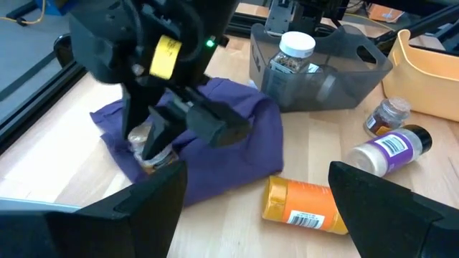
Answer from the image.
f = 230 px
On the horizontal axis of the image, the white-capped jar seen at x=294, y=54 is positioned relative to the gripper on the right.
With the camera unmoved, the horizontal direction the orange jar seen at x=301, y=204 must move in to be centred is left.
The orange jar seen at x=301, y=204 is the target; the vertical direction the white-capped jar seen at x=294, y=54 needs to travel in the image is down.
